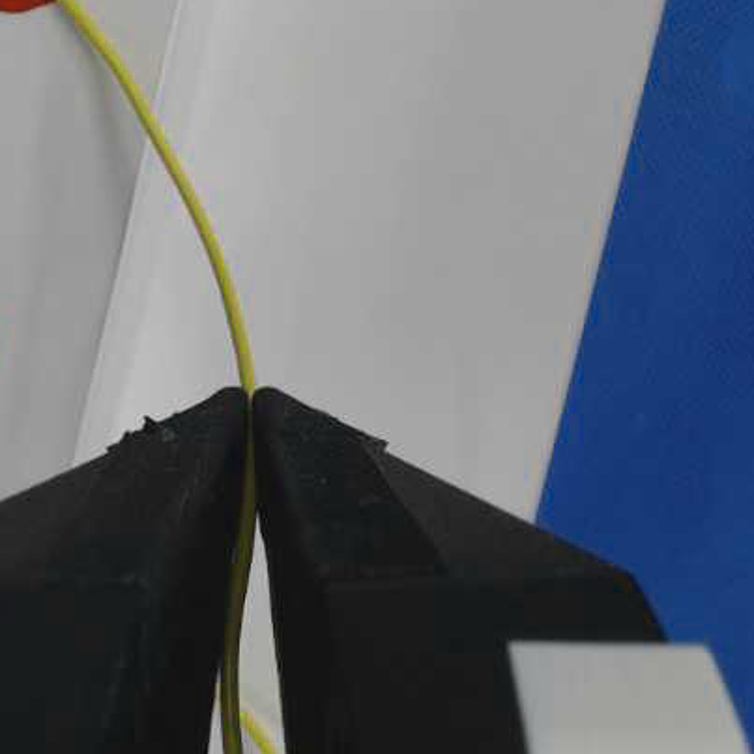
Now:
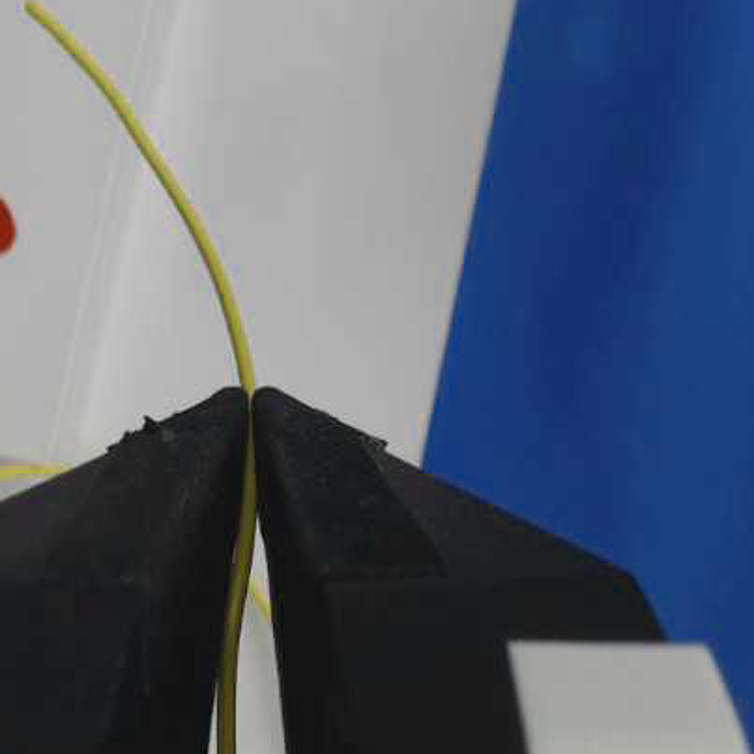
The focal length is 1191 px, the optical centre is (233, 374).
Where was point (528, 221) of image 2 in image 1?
[653, 304]
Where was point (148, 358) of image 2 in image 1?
hidden
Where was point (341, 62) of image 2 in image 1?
[422, 100]
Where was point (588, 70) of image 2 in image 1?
[741, 109]
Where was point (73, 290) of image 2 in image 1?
[70, 415]
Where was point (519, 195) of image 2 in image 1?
[643, 271]
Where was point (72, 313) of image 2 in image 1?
[67, 443]
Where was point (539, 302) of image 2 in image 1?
[661, 405]
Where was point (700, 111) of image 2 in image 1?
out of view
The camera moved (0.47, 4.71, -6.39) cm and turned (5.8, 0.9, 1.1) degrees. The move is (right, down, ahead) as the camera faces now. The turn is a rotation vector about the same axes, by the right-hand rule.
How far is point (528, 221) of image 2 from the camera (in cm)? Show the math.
Match in image 1: (653, 304)
Lens distortion: small
With the camera's turn undone = (653, 304) rotated by (-5.8, -0.9, -1.1) degrees = (631, 417)
Parallax in y = 417 - 221 = 196 px
Pixels from centre = 417 - 374 = 43 px
Depth = (focal length * move down - pixels from centre * move ahead) / parallax = (1191 * 4.71 - 43 * (-6.39)) / 196 = (5609.61 - (-274.77)) / 196 = 5884.38 / 196 = 30.0 cm
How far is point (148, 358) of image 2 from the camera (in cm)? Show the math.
Match in image 1: hidden, so can't triangulate
Depth by eye ~ 28.8 cm
